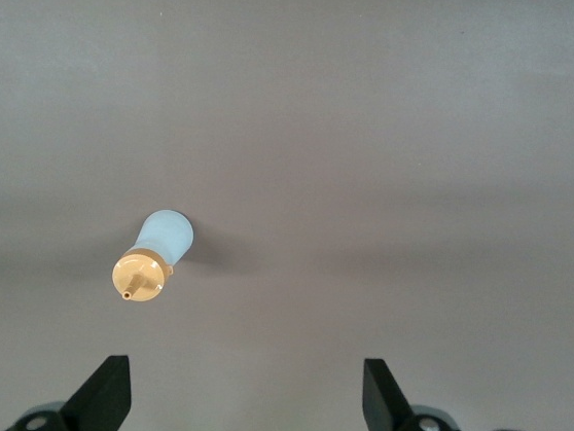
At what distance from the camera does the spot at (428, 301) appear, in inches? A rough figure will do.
Roughly 24 in.
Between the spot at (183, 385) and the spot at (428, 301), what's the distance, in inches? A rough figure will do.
Roughly 16 in.
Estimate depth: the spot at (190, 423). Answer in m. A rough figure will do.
Roughly 0.64 m.
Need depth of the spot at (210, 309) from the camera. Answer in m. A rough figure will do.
Roughly 0.59 m.
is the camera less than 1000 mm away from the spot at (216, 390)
Yes.
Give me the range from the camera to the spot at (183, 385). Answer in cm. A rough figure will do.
Roughly 62 cm.
